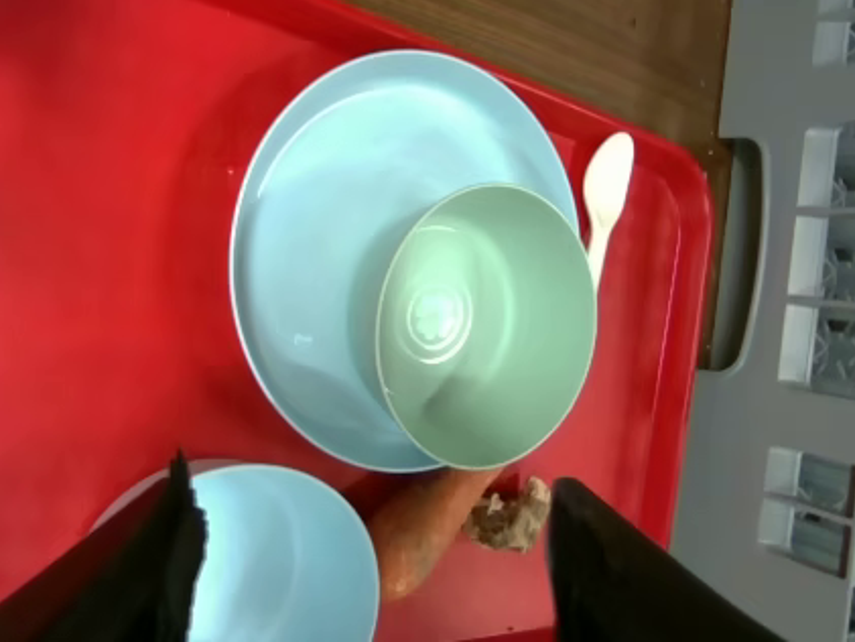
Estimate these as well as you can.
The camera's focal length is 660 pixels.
The horizontal offset in the image from the tool tip to the smooth pale green bowl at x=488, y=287 is 2.2in to the right.
The white plastic spoon lies ahead of the gripper tips, along the gripper axis, by 10.8in.
The white plastic spoon is positioned to the gripper's right.
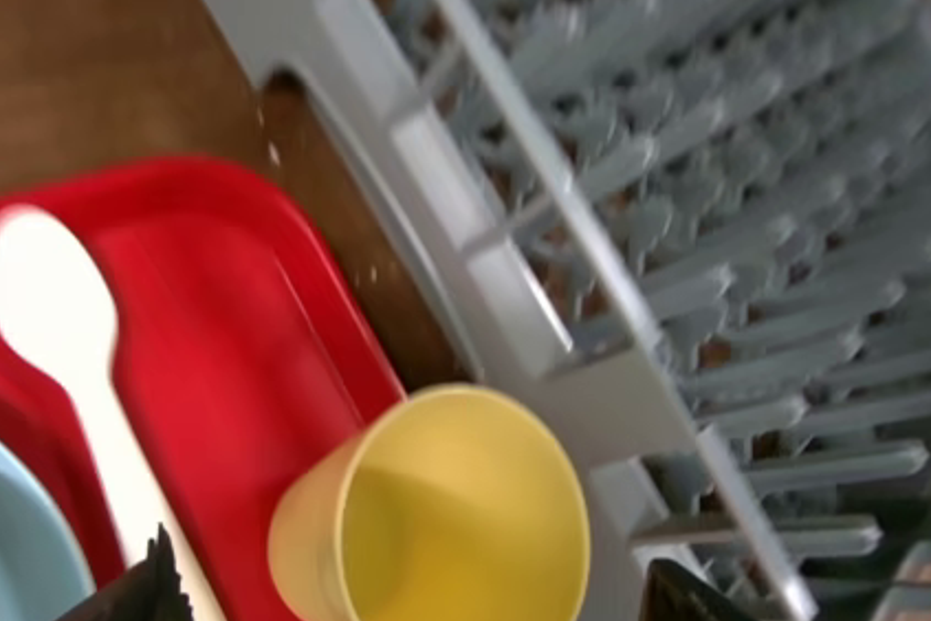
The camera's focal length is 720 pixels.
The horizontal offset in the image from the tool tip to the white plastic spoon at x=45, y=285 is 4.4in to the left.
The white plastic spoon lies ahead of the gripper tips, along the gripper axis, by 5.1in.
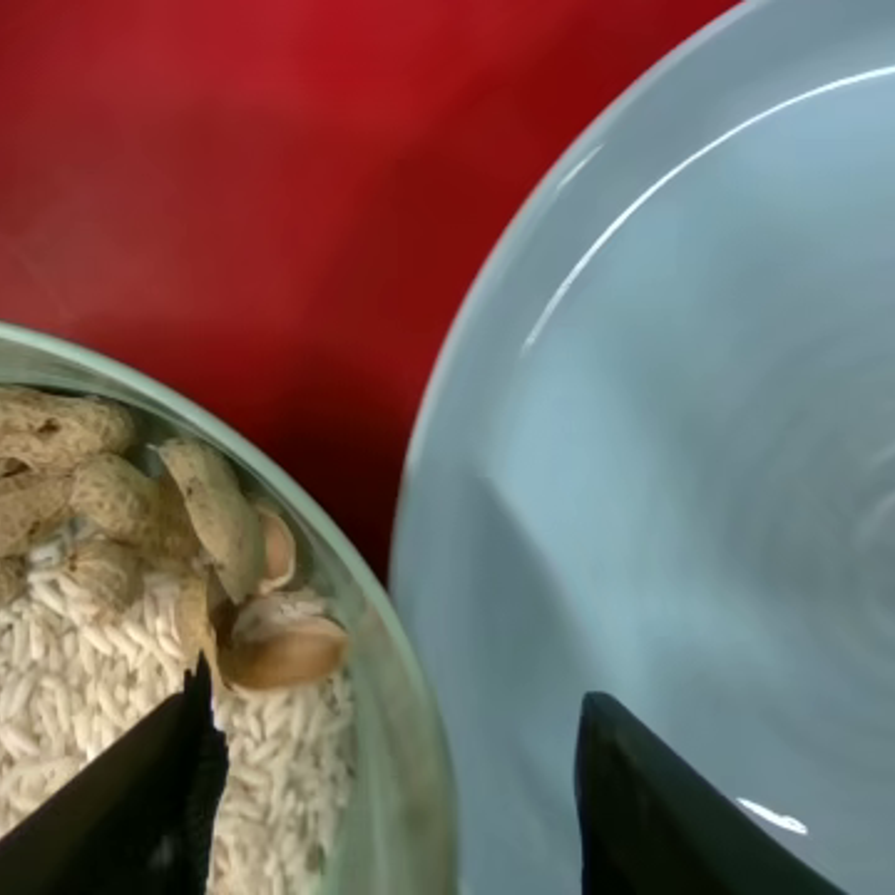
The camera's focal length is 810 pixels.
The horizontal offset in the image from the tool tip to the plate at x=799, y=483 is 2.6in to the right.
The plate at x=799, y=483 lies ahead of the gripper tips, along the gripper axis, by 1.7in.
